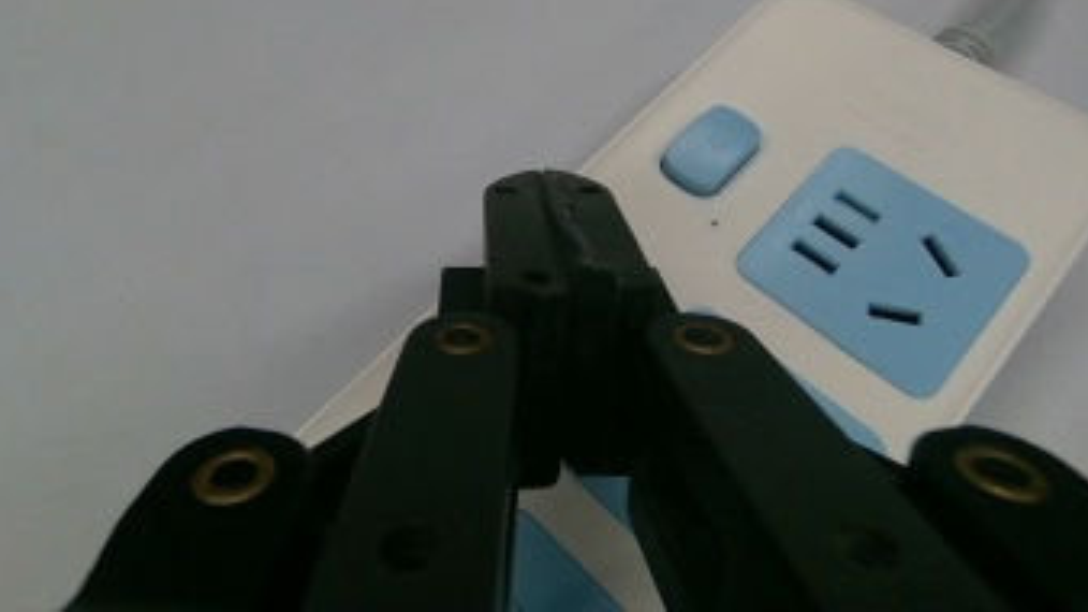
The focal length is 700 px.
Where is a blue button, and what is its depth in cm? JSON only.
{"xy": [712, 153], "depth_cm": 12.2}
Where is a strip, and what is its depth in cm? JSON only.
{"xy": [919, 111], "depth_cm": 12.4}
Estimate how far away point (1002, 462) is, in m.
0.06
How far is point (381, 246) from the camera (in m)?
0.16
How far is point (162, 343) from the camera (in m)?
0.15
